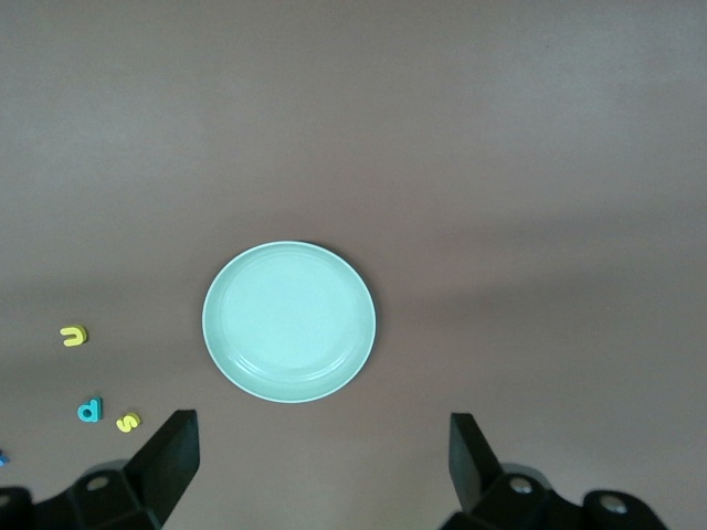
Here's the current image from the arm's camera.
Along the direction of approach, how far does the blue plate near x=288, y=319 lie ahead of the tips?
Ignoring sideways offset, the blue plate near x=288, y=319 is ahead of the fingertips along the approach axis by 34.6 cm.
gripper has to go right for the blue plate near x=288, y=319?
No.
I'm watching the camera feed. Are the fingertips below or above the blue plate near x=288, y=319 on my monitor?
The fingertips appear below the blue plate near x=288, y=319 in the photo.
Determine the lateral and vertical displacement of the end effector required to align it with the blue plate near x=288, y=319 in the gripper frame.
The in-plane displacement from the gripper axis to the blue plate near x=288, y=319 amounts to 6.6 cm to the left and 4.4 cm down.
